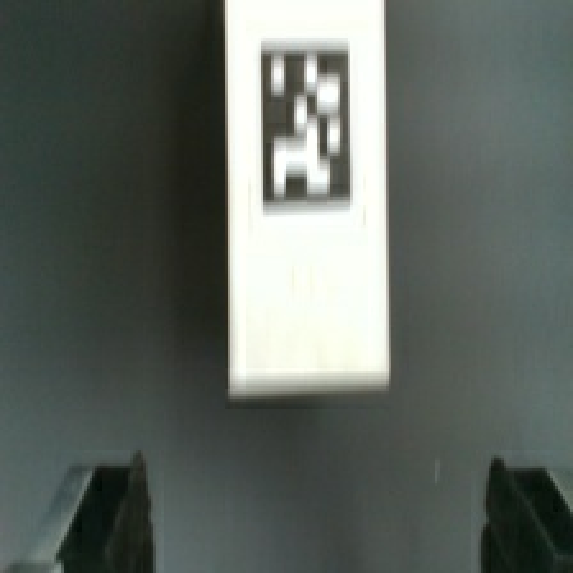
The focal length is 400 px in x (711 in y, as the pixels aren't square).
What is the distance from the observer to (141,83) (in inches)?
4.76

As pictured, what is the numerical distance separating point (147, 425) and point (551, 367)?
125 mm

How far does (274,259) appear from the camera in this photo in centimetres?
8.7

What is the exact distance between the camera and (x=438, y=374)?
12.5 centimetres

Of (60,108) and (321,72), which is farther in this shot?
(60,108)

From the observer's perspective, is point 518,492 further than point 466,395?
No

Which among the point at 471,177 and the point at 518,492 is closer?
the point at 518,492

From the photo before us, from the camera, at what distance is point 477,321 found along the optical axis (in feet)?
0.415

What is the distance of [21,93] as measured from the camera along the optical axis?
0.389 feet

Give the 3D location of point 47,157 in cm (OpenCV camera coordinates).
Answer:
(-7.1, -2.0, 11.9)

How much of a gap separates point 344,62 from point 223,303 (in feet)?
0.179

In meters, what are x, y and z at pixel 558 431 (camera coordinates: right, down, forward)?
(0.084, 0.026, 0.127)

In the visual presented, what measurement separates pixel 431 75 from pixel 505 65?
0.024m

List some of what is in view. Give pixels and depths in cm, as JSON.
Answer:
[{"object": "black-and-white tag", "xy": [308, 124], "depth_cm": 8.9}, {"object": "dark table", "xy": [90, 231], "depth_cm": 11.9}, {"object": "white leg", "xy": [308, 226], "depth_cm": 8.8}]

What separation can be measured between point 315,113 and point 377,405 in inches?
2.30

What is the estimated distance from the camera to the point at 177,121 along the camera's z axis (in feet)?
0.398

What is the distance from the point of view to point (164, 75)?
0.398ft

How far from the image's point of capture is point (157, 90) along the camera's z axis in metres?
0.121
